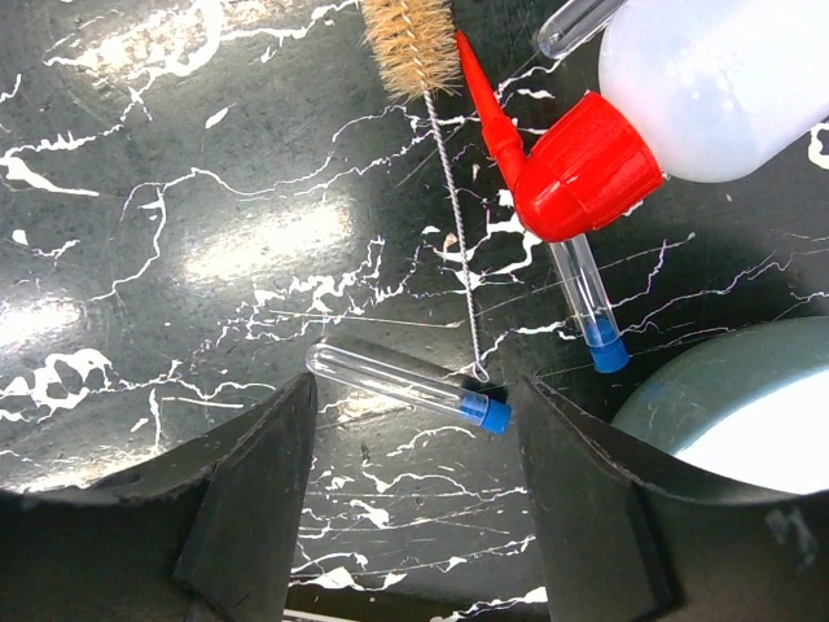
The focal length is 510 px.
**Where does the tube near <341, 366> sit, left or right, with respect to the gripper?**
The tube near <341, 366> is positioned to the gripper's left.

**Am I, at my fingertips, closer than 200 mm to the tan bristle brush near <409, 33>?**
yes

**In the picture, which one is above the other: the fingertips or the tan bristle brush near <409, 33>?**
In the picture, the tan bristle brush near <409, 33> is above the fingertips.

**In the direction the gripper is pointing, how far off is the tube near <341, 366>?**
The forward distance from the fingertips along the gripper's axis to the tube near <341, 366> is 39 mm.

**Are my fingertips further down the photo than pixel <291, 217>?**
Yes.

